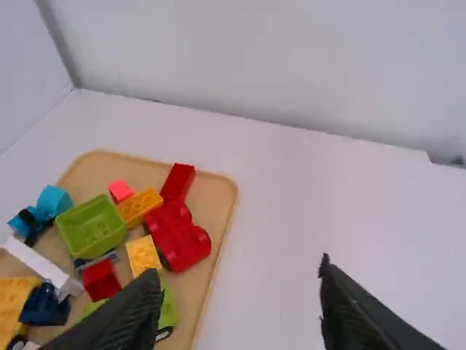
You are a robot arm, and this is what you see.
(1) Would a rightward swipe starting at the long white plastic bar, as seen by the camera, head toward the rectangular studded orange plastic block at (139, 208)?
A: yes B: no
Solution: A: yes
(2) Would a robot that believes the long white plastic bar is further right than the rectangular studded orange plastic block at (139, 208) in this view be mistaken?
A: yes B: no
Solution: A: yes
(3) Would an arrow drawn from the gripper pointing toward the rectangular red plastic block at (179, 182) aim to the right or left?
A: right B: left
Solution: B: left
